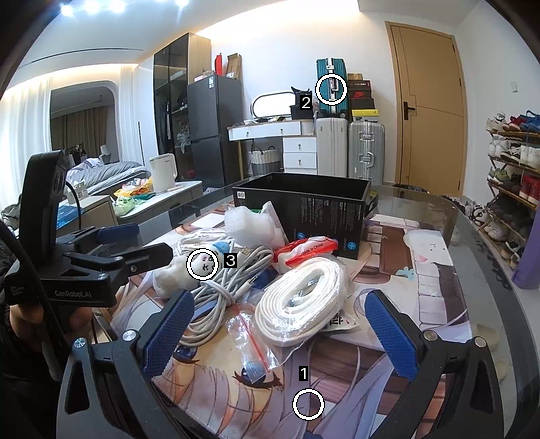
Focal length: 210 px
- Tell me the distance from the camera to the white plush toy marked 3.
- Approximately 19.1 centimeters
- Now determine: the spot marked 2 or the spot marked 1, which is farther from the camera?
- The spot marked 2
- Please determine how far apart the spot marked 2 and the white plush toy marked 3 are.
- Approximately 200.3 centimeters
